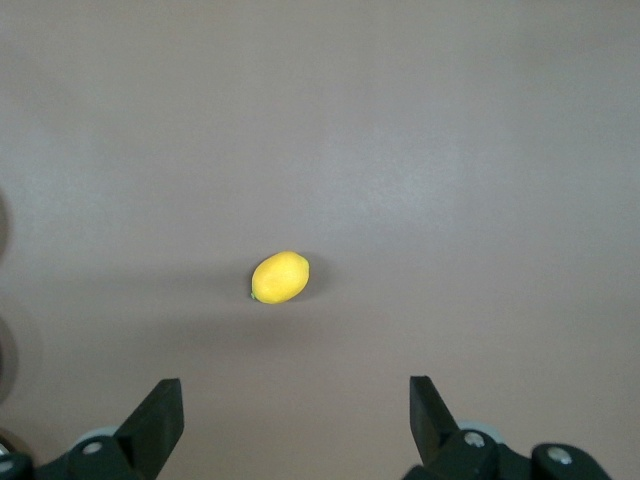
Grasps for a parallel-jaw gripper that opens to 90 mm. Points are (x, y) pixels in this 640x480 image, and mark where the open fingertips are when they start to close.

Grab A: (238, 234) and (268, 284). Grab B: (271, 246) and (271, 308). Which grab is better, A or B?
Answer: B

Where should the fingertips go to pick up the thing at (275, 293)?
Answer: [[266, 251], [295, 302]]

